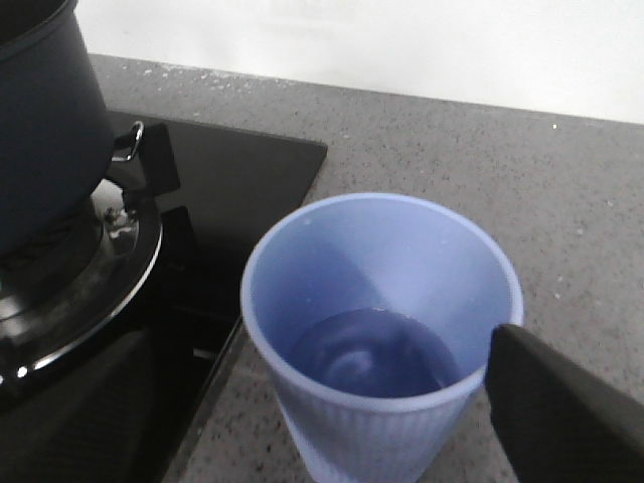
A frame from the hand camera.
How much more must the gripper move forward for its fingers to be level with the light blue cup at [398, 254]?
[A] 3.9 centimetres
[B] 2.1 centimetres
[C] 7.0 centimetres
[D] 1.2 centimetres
C
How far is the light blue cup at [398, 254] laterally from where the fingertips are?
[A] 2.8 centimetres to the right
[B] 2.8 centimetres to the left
A
